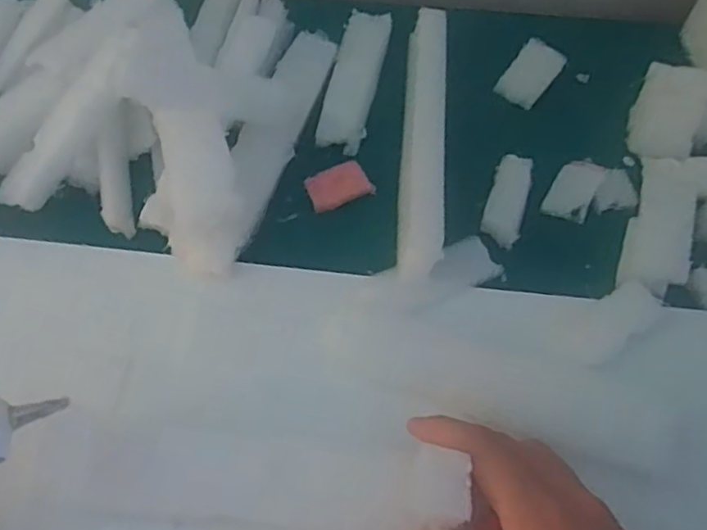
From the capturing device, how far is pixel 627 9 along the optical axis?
55.1 centimetres

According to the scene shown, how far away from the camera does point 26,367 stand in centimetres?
35.7

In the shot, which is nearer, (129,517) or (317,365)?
(129,517)

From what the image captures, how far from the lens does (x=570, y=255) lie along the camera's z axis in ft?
1.38

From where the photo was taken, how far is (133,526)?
319mm

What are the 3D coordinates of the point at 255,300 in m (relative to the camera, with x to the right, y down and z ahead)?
(-0.059, 0.021, 0.381)

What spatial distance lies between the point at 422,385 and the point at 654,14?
0.40 m

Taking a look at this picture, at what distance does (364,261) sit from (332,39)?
0.639 ft

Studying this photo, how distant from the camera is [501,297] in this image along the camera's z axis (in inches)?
15.38

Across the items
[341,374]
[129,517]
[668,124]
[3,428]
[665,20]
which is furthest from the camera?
[665,20]

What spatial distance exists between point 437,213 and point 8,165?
27.4cm

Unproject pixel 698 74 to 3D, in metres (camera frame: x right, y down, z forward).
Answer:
(0.226, -0.125, 0.429)

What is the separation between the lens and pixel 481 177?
425 mm

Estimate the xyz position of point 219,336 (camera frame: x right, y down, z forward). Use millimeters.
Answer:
(-78, 41, 370)

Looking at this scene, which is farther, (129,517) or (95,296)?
(95,296)

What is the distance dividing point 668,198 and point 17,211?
417mm

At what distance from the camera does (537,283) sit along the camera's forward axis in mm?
406

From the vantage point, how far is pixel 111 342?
366 millimetres

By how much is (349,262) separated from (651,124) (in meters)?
0.23

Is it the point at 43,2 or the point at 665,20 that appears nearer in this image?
the point at 43,2

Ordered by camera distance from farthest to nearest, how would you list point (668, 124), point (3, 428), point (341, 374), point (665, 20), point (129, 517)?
point (665, 20)
point (668, 124)
point (341, 374)
point (129, 517)
point (3, 428)

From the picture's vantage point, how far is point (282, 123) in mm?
448

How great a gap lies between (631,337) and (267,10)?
1.148ft
